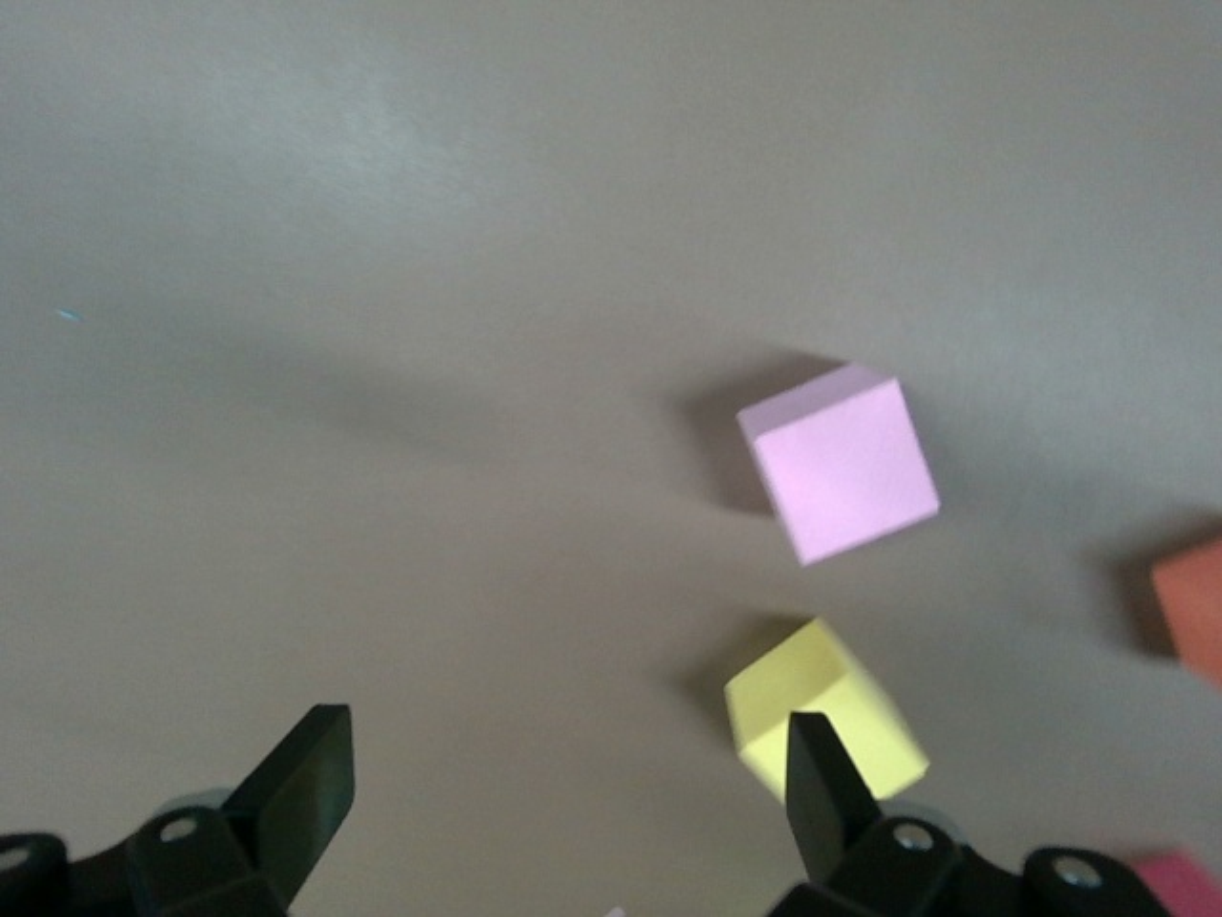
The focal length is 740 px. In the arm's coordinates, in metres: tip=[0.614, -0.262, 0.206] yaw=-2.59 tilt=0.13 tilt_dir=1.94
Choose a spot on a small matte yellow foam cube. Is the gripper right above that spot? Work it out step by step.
Small matte yellow foam cube: at (812, 673)
Where the gripper would land: (605, 499)
Gap right in the picture ≈ 0.097 m
Gap up in the picture ≈ -0.076 m
Picture right, in the arm's axes = (cos(yaw), sin(yaw)) = (cos(-2.59), sin(-2.59)) = (-0.852, -0.524)
Picture up, in the arm's axes = (-sin(yaw), cos(yaw)) = (0.524, -0.852)
Move = gap right · picture right + gap up · picture up = 0.097 · (-0.852, -0.524) + (-0.076) · (0.524, -0.852) = (-0.122, 0.014) m
Target = tip + move = (0.614, -0.262) + (-0.122, 0.014) = (0.492, -0.248) m
Distance to move = √((-0.122)² + 0.014²) = 0.123 m
Lined up (within 0.02 m)? 0.123 ≥ 0.02, so no
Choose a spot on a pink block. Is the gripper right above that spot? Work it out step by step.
Pink block: at (842, 467)
Where the gripper would land: (605, 499)
Gap right in the picture ≈ 0.099 m
Gap up in the picture ≈ 0.029 m
Picture right, in the arm's axes = (cos(yaw), sin(yaw)) = (cos(-2.59), sin(-2.59)) = (-0.852, -0.524)
Picture up, in the arm's axes = (-sin(yaw), cos(yaw)) = (0.524, -0.852)
Move = gap right · picture right + gap up · picture up = 0.099 · (-0.852, -0.524) + 0.029 · (0.524, -0.852) = (-0.069, -0.077) m
Target = tip + move = (0.614, -0.262) + (-0.069, -0.077) = (0.545, -0.339) m
Distance to move = √((-0.069)² + (-0.077)²) = 0.103 m
Lined up (within 0.02 m)? 0.103 ≥ 0.02, so no
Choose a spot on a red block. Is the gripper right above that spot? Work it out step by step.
Red block: at (1186, 577)
Where the gripper would land: (605, 499)
Gap right in the picture ≈ 0.282 m
Gap up in the picture ≈ -0.040 m
Picture right, in the arm's axes = (cos(yaw), sin(yaw)) = (cos(-2.59), sin(-2.59)) = (-0.852, -0.524)
Picture up, in the arm's axes = (-sin(yaw), cos(yaw)) = (0.524, -0.852)
Move = gap right · picture right + gap up · picture up = 0.282 · (-0.852, -0.524) + (-0.040) · (0.524, -0.852) = (-0.261, -0.114) m
Target = tip + move = (0.614, -0.262) + (-0.261, -0.114) = (0.353, -0.376) m
Distance to move = √((-0.261)² + (-0.114)²) = 0.285 m
Lined up (within 0.02 m)? 0.285 ≥ 0.02, so no
